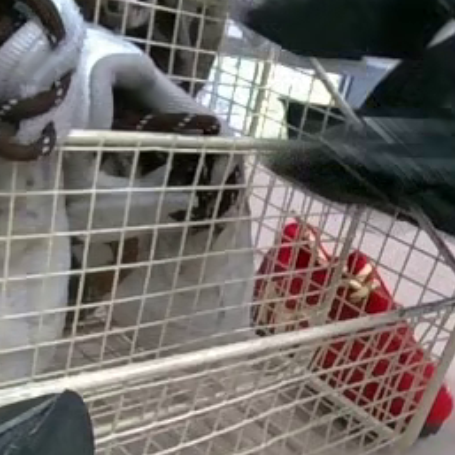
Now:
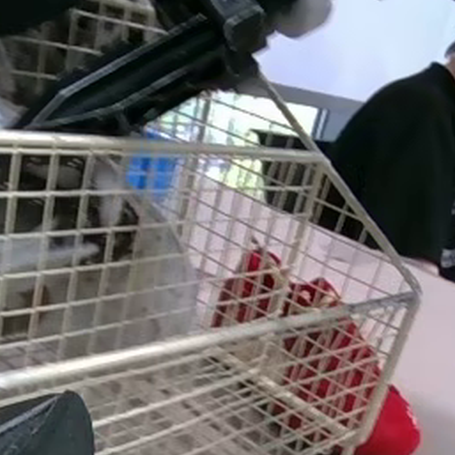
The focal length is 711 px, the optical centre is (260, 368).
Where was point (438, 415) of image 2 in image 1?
out of view
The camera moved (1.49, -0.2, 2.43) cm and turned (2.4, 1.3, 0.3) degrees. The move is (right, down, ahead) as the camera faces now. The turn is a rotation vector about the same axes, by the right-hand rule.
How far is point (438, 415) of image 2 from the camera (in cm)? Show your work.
Same point in image 1: out of view, so can't triangulate
Depth ≈ 43.2 cm
